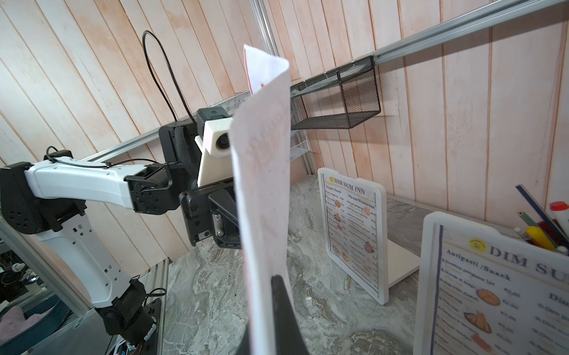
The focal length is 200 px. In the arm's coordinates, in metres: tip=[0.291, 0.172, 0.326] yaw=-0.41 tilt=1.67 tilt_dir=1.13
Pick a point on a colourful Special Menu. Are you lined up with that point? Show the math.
Colourful Special Menu: at (492, 298)
Spot straight below the gripper: below the image
Offset right in the image ≈ 0.165 m
Offset up in the image ≈ 0.073 m
Image right, in the arm's axes = (cos(yaw), sin(yaw)) = (cos(-0.41), sin(-0.41)) = (0.917, -0.399)
Image up, in the arm's axes = (-sin(yaw), cos(yaw)) = (0.399, 0.917)
Move = offset right · image right + offset up · image up = 0.165 · (0.917, -0.399) + 0.073 · (0.399, 0.917) = (0.180, 0.001) m
New position = tip + move = (0.291, 0.172) + (0.180, 0.001) = (0.471, 0.173) m
Length of the move = √(0.180² + 0.001²) = 0.180 m
Lined up (within 0.02 m)? 0.180 ≥ 0.02, so no
